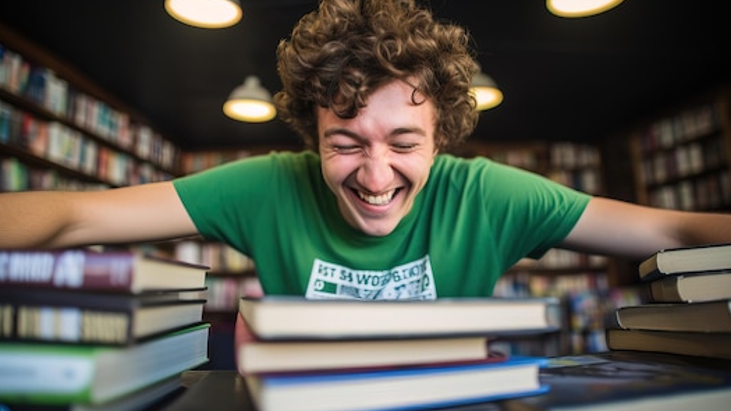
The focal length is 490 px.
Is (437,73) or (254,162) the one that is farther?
(254,162)

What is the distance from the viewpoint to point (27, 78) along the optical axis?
344 centimetres

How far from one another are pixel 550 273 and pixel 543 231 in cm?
520

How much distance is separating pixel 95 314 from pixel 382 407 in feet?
0.68

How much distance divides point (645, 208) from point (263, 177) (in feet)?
2.37

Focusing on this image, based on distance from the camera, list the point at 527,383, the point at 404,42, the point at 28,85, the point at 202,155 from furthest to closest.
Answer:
the point at 202,155 → the point at 28,85 → the point at 404,42 → the point at 527,383

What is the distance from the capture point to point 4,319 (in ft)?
1.10

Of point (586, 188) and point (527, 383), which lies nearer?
point (527, 383)

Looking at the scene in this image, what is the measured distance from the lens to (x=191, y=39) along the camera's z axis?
3.67 metres

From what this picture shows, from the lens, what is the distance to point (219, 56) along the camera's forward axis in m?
3.95

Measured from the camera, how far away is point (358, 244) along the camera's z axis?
0.96 m

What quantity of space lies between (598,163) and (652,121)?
806 millimetres

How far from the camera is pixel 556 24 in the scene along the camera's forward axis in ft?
11.8

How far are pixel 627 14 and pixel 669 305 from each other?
11.9 feet

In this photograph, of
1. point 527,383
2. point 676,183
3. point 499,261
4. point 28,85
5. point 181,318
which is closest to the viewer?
point 527,383

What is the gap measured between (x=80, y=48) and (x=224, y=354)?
340cm

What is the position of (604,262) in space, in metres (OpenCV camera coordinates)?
(2.79, 0.67, 5.71)

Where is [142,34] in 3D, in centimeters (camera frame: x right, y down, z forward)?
(-162, -124, 360)

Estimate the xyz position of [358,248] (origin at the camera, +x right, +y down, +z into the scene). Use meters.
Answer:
(-0.01, 0.08, 0.96)

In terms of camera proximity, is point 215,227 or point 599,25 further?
point 599,25

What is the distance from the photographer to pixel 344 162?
82 cm

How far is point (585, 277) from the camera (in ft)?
18.9

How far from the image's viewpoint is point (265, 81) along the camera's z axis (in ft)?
14.8
